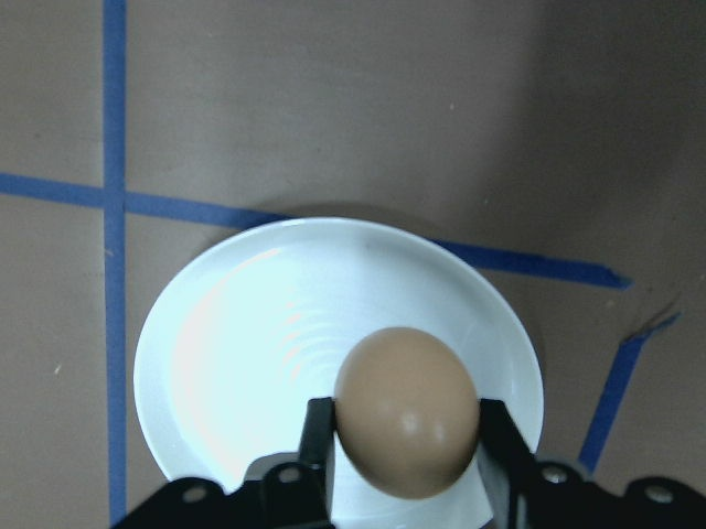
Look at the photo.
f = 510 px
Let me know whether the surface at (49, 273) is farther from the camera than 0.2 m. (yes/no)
Yes
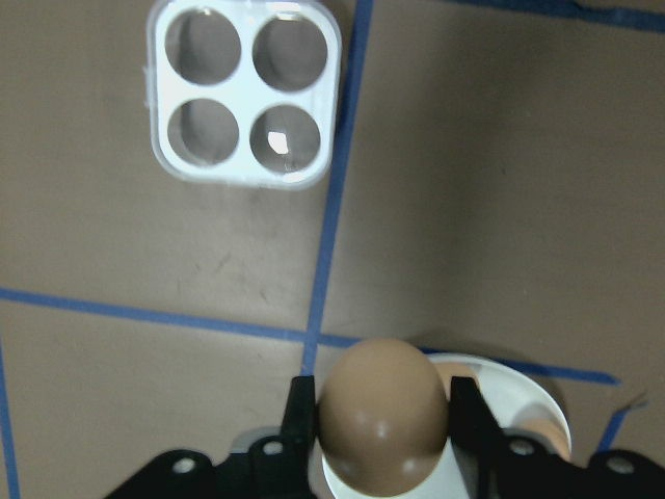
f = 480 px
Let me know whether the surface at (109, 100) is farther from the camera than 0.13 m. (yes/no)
Yes
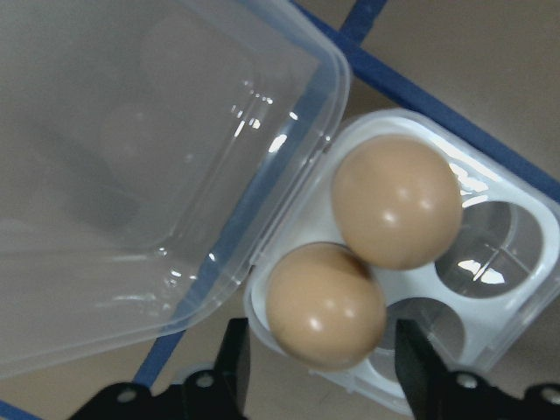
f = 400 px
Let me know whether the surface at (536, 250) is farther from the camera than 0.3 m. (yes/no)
No
